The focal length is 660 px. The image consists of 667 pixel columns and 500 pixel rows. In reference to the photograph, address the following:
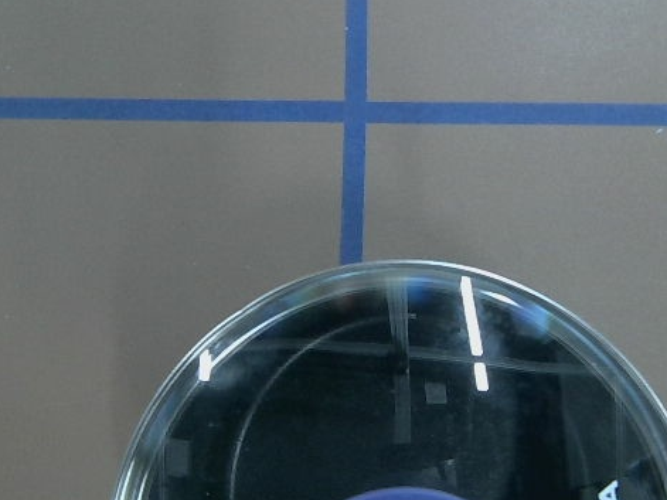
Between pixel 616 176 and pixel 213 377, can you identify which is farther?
pixel 616 176

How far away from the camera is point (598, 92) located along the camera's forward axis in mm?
290

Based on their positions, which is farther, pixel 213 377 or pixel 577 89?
pixel 577 89

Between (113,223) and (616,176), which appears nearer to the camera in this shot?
(616,176)

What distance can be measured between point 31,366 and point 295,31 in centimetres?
19.3

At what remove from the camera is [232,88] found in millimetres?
308

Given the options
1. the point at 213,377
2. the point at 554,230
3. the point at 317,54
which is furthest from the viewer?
the point at 317,54

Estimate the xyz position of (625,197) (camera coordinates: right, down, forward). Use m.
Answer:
(0.129, -0.023, 0.284)

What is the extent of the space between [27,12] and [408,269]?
22.6cm

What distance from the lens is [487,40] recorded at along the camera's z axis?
11.75 inches

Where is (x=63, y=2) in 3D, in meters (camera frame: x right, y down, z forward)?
(-0.127, -0.117, 0.322)

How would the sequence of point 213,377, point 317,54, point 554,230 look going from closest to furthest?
point 213,377 < point 554,230 < point 317,54

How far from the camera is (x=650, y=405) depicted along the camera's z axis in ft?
0.732

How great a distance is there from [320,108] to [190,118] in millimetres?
60

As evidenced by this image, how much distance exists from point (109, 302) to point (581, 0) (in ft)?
0.833

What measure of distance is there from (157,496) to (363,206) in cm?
14.4

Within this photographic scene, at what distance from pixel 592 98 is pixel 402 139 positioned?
0.286ft

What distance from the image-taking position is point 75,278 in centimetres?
30.5

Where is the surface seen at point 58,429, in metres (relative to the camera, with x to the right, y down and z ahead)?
(-0.121, 0.080, 0.297)

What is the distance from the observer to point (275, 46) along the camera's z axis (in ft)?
1.011

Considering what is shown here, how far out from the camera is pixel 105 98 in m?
0.314

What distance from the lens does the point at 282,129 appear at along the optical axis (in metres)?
0.304

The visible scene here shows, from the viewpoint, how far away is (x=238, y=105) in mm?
307
